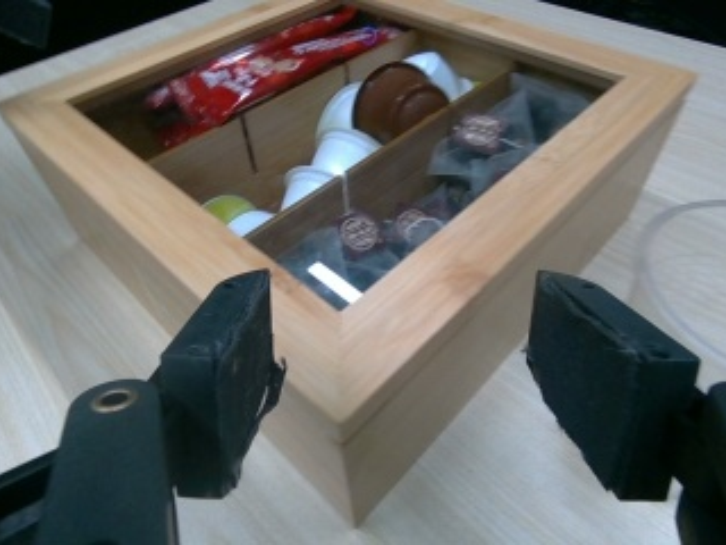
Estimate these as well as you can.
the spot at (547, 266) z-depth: 19.7 cm
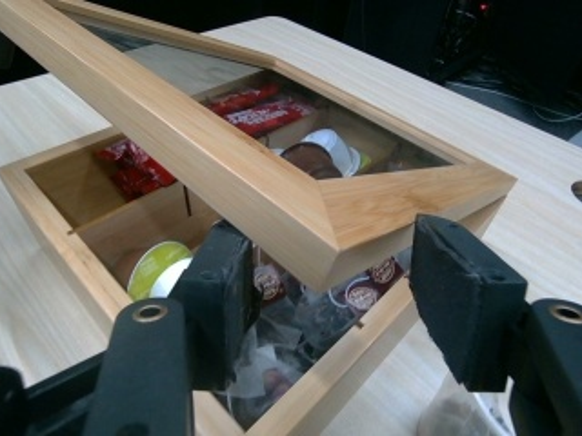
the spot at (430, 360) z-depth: 25.3 cm
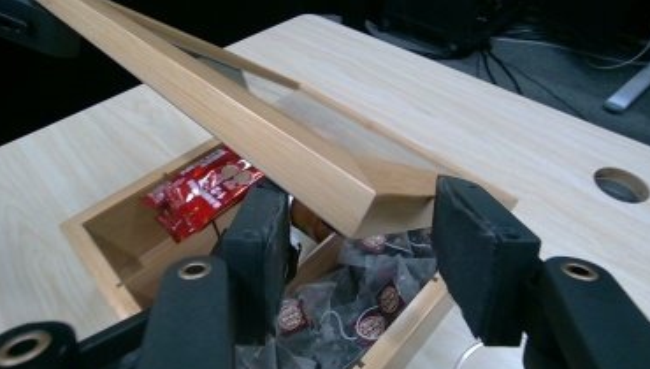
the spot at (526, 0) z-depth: 187.1 cm
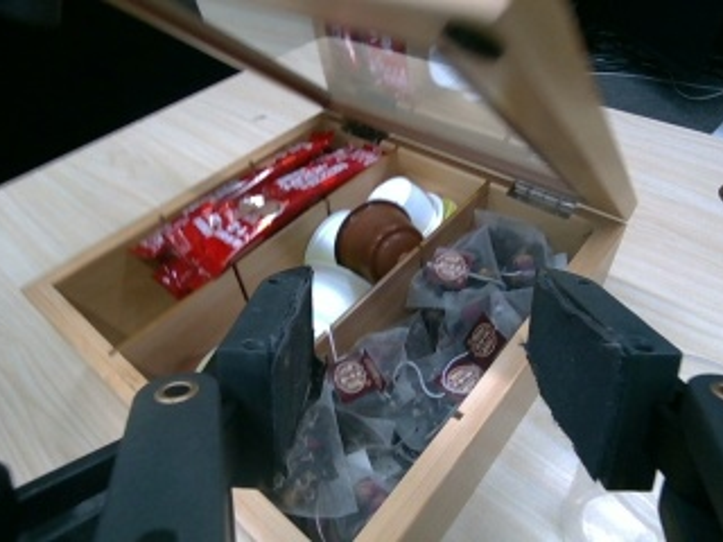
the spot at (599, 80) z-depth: 188.9 cm
